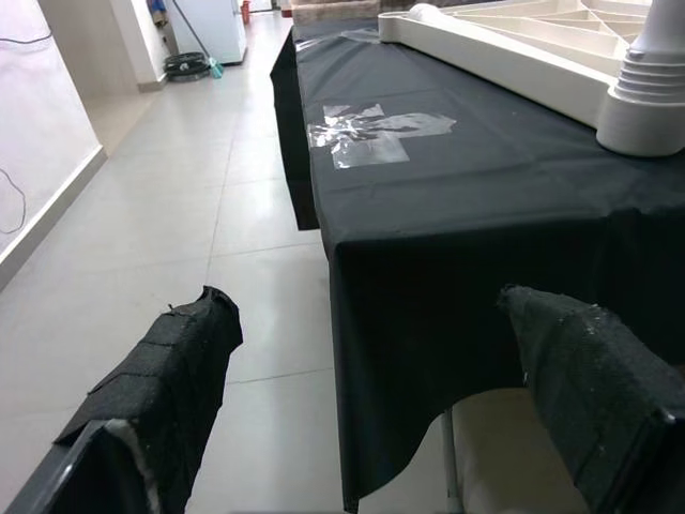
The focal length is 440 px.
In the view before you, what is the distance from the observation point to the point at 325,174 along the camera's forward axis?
0.322 meters

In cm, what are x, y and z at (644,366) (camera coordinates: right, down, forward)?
(4.5, 1.7, 6.6)

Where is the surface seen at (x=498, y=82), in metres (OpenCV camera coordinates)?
(0.160, -0.186, 0.464)

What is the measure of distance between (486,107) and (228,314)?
38.5cm

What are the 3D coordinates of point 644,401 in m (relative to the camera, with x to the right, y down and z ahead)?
(0.042, 0.020, 0.061)

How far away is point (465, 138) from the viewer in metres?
0.356

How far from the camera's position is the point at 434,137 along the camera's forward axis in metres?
0.363

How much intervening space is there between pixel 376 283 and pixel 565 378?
6.55 inches

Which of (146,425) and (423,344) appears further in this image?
(423,344)

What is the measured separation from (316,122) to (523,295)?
1.162 feet

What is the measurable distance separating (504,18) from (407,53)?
13.8cm

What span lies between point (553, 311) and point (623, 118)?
0.903 feet

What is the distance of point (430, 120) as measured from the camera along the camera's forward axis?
39.8 cm

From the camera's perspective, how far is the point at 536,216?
25.1cm

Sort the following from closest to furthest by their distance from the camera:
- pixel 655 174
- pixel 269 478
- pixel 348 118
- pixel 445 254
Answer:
pixel 445 254
pixel 655 174
pixel 348 118
pixel 269 478

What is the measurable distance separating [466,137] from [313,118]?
6.13 inches

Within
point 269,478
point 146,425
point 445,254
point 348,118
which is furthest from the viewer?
point 269,478

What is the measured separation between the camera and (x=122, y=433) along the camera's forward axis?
60mm

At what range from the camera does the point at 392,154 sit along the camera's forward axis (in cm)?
34.0

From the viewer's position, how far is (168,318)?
0.085 m

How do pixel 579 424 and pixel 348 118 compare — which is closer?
pixel 579 424

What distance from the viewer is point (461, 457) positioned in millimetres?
857

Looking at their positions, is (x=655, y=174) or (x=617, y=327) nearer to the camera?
(x=617, y=327)
